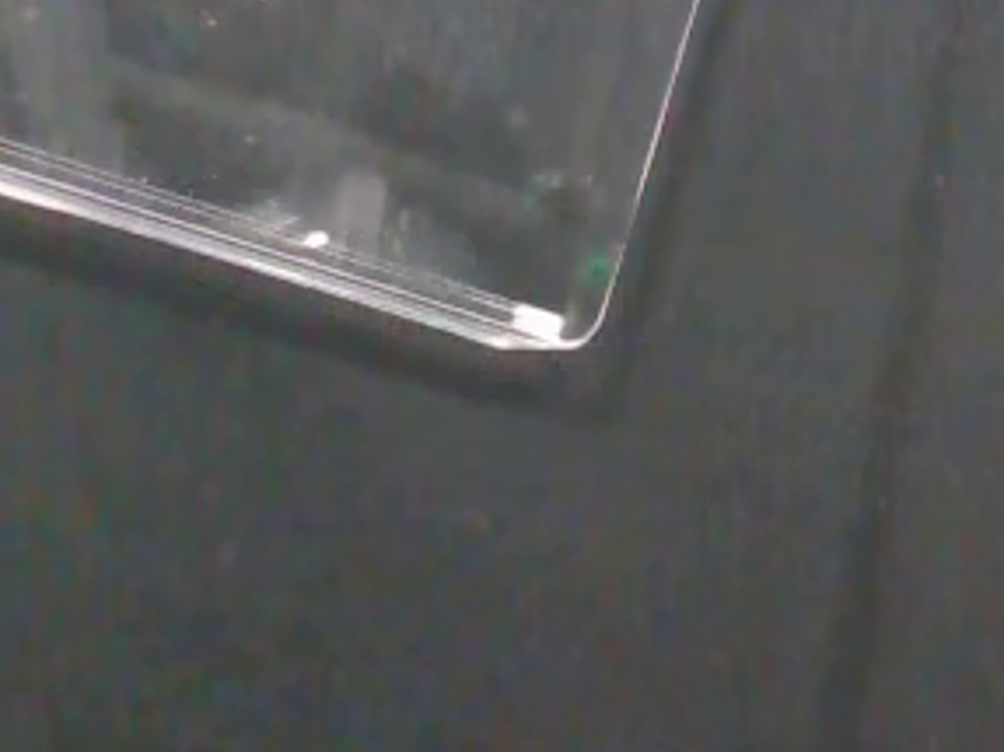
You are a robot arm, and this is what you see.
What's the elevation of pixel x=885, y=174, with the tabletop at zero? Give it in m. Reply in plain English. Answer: Its height is 0.000 metres.
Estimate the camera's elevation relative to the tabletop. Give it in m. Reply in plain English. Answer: The camera is at 0.302 metres.
